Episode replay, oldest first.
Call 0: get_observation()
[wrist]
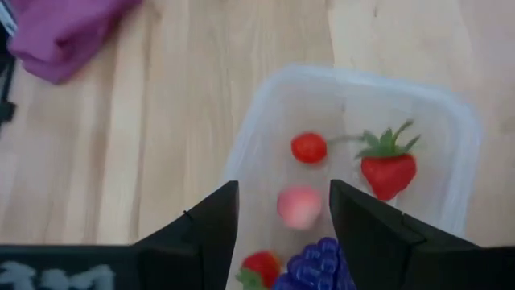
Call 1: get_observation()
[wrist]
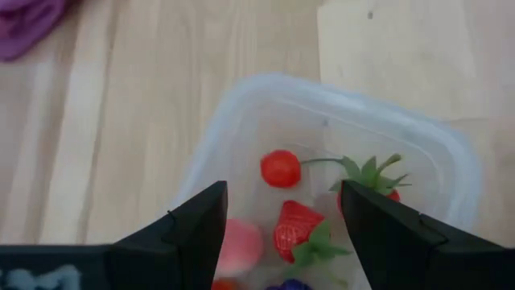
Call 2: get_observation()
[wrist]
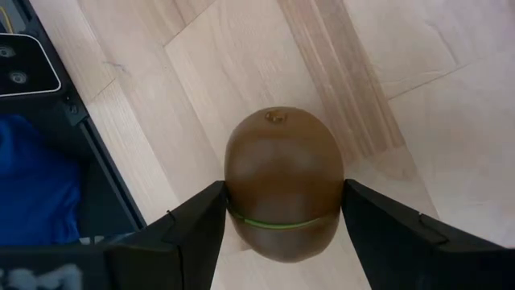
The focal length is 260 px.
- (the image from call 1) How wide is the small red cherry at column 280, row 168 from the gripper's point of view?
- 0.025 meters
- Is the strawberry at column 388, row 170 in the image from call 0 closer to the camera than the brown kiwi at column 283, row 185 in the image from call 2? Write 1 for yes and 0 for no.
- 0
